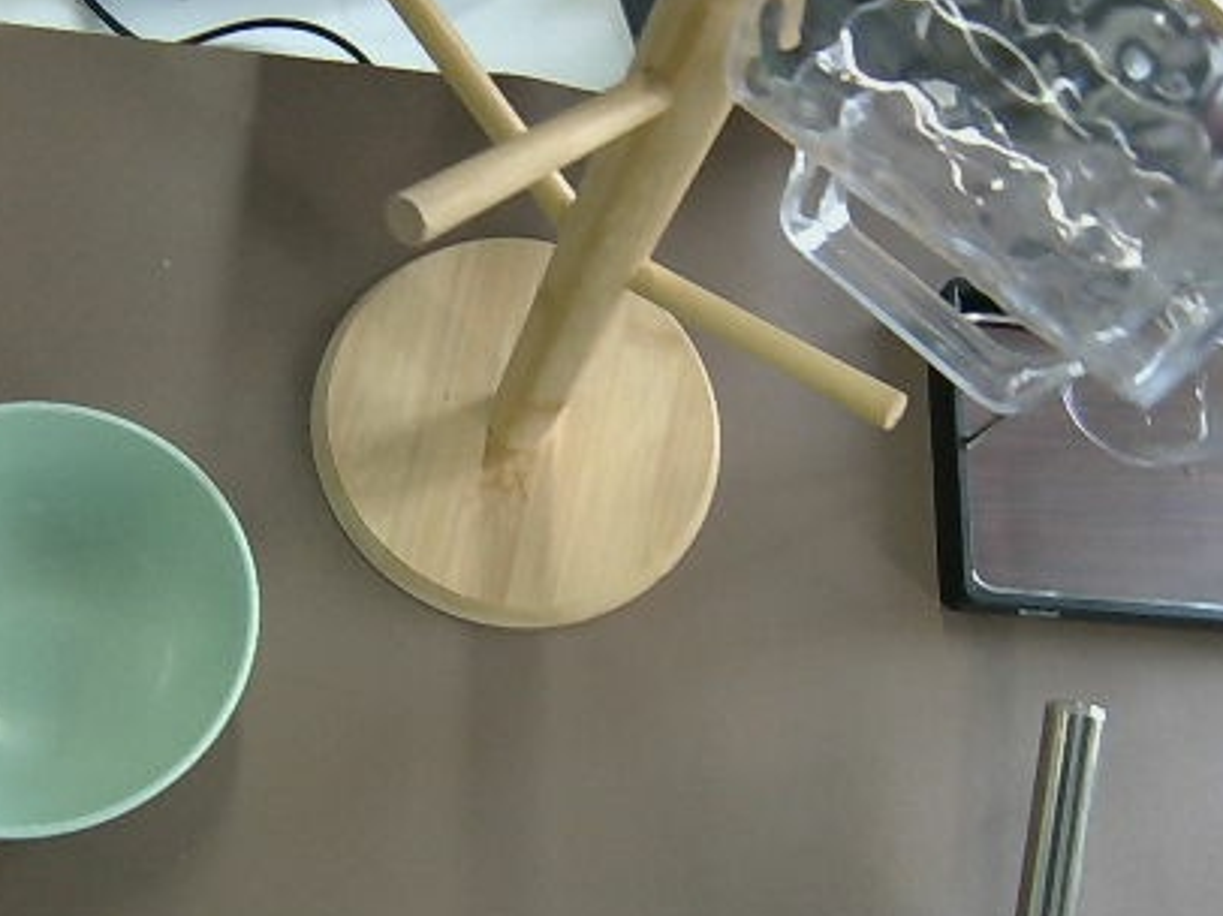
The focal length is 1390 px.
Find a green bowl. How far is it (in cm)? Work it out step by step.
Pixel: (22, 631)
Edge pixels: (24, 405), (24, 836)
Span in the image = 836 − 405 = 431 px
True span ≈ 13.1 cm
Depth = focal length × true span ÷ span in the image = 1390 × 13.1 ÷ 431 = 42.2 cm
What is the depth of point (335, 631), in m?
0.482
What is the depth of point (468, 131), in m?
0.545
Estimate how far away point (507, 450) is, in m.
0.492
